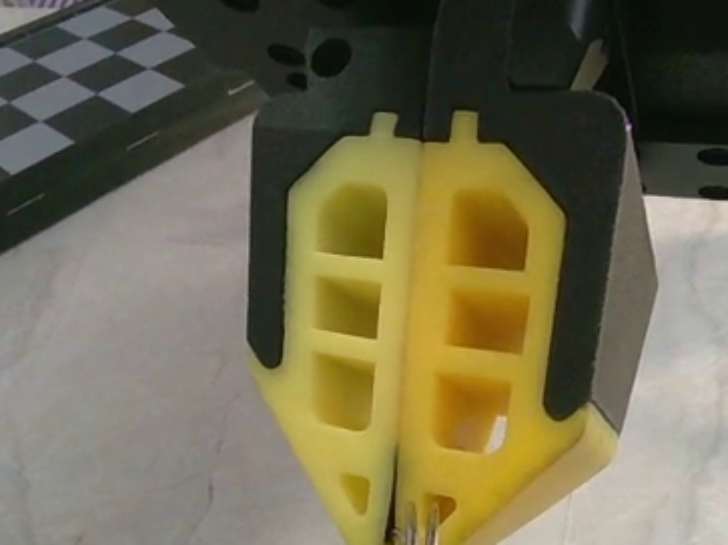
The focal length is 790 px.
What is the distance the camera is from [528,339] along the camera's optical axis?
0.315 feet

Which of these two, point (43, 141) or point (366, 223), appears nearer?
point (366, 223)

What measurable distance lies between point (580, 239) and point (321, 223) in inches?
1.42

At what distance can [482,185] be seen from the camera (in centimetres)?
9.8

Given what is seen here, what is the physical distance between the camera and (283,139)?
11.2cm

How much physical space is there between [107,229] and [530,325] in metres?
0.41

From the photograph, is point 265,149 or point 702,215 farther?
point 702,215

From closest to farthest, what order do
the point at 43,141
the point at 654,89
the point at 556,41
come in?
the point at 556,41
the point at 654,89
the point at 43,141

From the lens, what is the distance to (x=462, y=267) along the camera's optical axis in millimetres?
100

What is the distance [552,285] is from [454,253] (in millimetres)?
14

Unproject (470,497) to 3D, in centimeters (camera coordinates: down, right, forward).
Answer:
(2.9, 1.4, 9.9)

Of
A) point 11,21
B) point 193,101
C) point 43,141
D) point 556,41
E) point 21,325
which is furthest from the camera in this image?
point 11,21

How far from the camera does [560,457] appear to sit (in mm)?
94

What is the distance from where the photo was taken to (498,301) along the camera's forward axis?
0.10 meters

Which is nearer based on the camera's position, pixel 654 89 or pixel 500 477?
pixel 500 477

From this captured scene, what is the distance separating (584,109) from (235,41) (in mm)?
63

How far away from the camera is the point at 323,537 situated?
299mm

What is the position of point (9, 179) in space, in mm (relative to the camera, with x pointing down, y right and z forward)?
(-50, -194, 447)

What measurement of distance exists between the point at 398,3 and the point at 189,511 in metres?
0.26

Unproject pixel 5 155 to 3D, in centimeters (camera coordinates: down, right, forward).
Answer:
(-6.6, -20.4, 46.6)

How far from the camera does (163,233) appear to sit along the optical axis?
1.511ft

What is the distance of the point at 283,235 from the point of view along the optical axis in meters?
0.11
